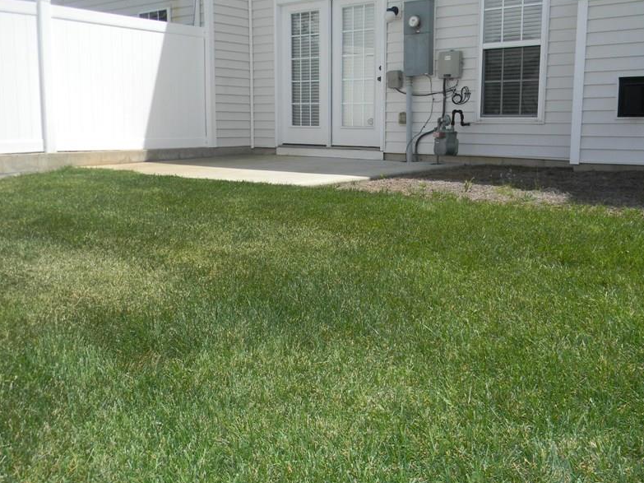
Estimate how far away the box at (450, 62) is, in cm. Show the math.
Edges: (450, 49), (450, 79)
Actual size ≈ 36.4 cm
Apparent size = 79 - 49 = 30 px
Focal length ≈ 680 px
Distance = focal length · actual size / apparent size = 680 · 36.4 / 30 = 825.1 cm
